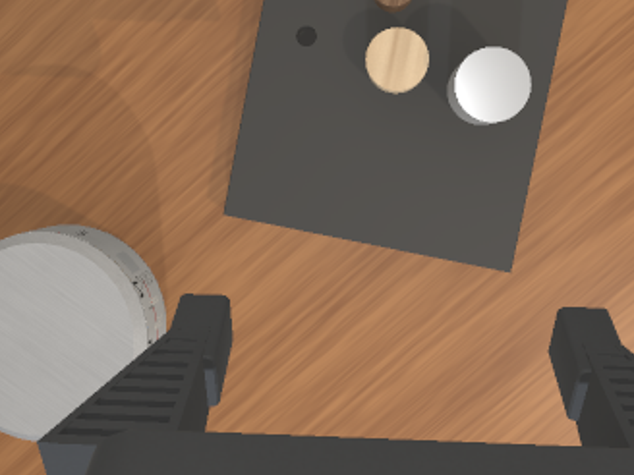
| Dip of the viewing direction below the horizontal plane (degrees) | 82 |
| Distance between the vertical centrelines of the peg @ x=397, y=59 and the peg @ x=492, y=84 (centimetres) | 3.6 |
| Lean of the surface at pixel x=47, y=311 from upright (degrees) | 90 |
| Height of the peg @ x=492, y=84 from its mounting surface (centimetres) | 2.9 |
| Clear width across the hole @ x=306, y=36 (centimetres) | 0.9 |
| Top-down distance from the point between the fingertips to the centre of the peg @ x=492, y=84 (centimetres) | 7.5 |
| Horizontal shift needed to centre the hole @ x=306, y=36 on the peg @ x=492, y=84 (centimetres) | 7.5 |
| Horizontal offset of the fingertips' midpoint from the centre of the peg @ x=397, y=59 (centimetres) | 7.5 |
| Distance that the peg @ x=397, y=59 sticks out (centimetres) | 1.3 |
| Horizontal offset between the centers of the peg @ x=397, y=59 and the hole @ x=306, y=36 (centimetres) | 3.9 |
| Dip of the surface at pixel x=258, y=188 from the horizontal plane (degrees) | 0 |
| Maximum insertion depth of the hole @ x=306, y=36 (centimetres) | 0.7 |
